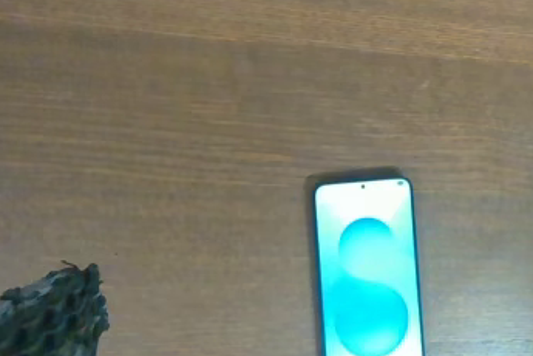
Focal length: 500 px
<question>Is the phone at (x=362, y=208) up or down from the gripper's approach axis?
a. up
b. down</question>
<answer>b</answer>
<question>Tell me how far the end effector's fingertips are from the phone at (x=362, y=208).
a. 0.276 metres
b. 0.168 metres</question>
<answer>a</answer>
